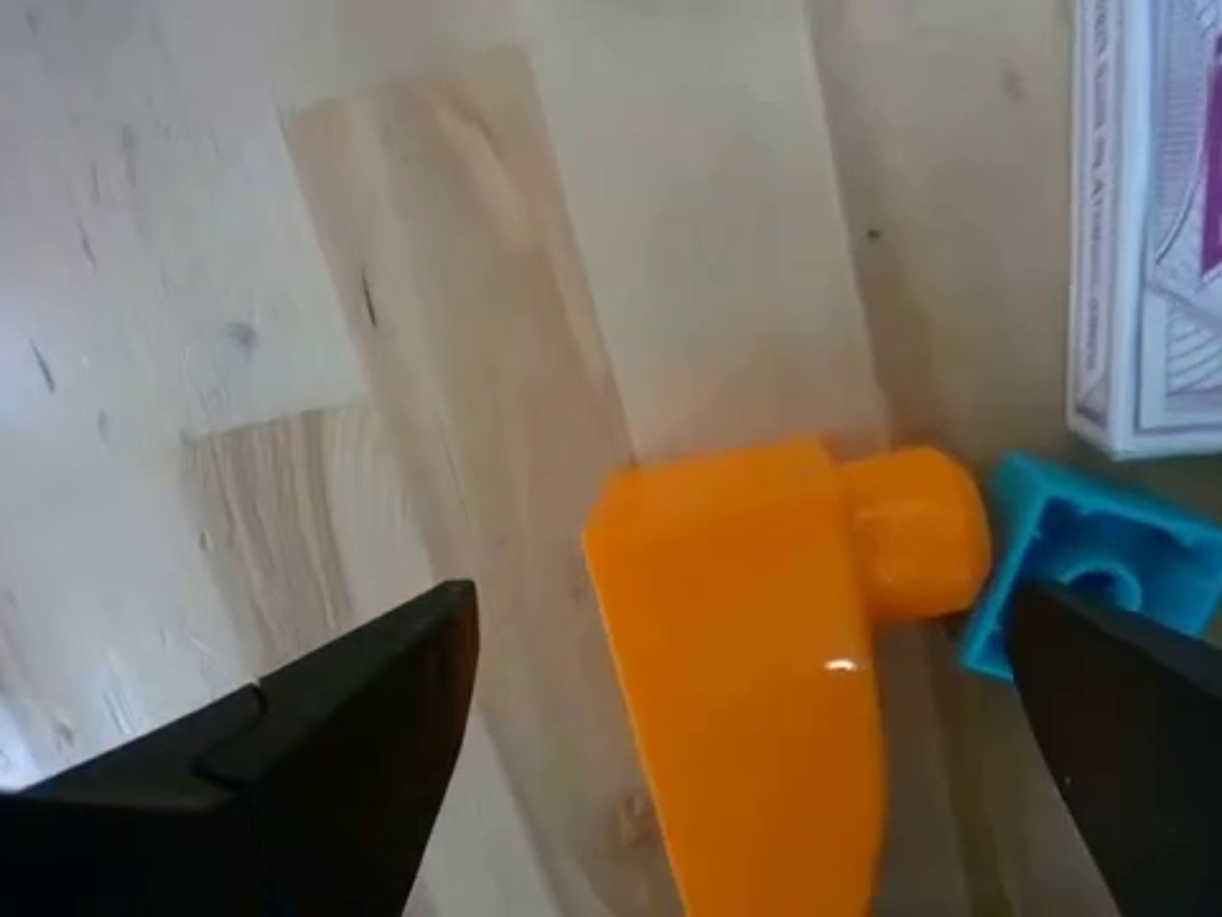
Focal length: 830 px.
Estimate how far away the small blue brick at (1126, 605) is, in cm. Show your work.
True span ≈ 3.4 cm
Endpoints: (993, 561), (1203, 631)
Apparent span = √((1203 − 993)² + (631 − 561)²) = 221 px
Depth = focal length × true span ÷ apparent span = 830 × 3.4 ÷ 221 = 12.8 cm
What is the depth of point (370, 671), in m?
0.08
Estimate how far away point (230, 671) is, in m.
0.17
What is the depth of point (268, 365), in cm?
14.7
